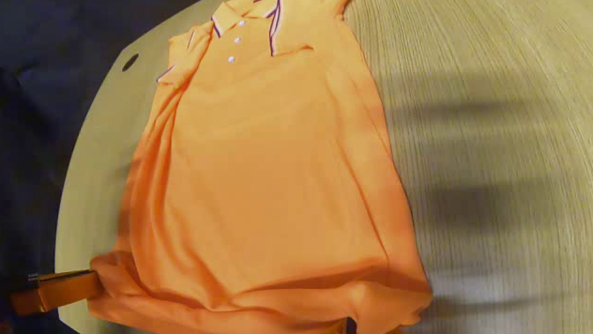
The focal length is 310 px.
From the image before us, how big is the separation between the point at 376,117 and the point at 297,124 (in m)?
0.07

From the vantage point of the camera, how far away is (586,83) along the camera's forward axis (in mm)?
152

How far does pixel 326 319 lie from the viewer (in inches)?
6.67

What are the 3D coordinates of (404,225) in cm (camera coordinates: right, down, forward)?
(6.9, 4.2, 18.0)

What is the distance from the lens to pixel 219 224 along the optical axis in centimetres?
24.7

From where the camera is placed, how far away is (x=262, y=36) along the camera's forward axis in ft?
1.12

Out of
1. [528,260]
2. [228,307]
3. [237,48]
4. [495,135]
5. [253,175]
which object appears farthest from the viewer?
[237,48]

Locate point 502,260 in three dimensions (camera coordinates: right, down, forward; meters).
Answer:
(0.124, 0.063, 0.144)

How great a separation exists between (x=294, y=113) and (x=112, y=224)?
11.89 inches

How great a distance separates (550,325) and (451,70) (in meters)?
0.23

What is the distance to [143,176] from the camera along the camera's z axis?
31.0 centimetres

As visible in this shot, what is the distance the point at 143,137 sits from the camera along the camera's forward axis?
344 millimetres

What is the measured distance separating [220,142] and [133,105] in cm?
28.3

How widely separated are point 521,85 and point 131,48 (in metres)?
0.82

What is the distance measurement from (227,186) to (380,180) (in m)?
0.13

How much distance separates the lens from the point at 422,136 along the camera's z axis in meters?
0.20

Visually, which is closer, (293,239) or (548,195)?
(548,195)

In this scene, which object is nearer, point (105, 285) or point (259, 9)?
point (105, 285)

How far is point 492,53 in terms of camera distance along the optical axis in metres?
0.20

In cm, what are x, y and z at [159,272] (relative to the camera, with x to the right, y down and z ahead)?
(-14.0, 11.0, 25.8)

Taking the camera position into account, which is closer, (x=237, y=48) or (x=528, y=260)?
(x=528, y=260)

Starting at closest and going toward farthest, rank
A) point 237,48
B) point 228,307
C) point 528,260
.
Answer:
point 528,260 → point 228,307 → point 237,48

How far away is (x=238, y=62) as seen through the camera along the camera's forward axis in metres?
0.33
